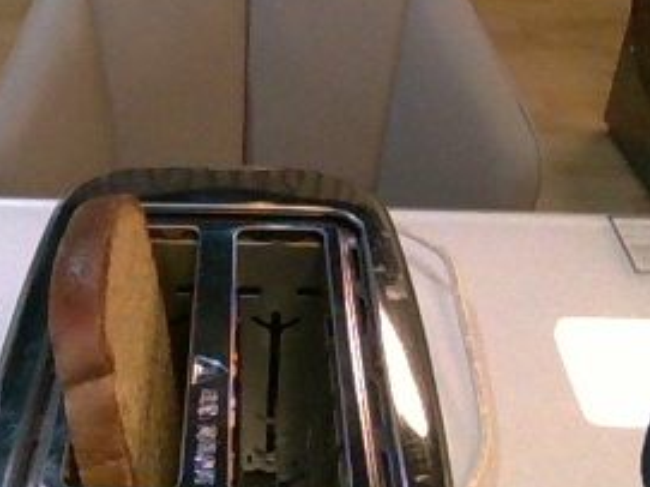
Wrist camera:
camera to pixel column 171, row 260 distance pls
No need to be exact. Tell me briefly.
I'd estimate 41 cm.

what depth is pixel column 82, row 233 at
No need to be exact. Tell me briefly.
Roughly 33 cm.

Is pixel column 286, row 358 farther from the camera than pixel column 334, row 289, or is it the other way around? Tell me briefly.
Pixel column 286, row 358 is further.

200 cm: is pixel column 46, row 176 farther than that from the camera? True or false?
False

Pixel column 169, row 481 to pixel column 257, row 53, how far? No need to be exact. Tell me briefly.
About 61 cm apart.

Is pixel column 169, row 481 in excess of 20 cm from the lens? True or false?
True

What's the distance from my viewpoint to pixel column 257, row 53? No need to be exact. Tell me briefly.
Its depth is about 90 cm.

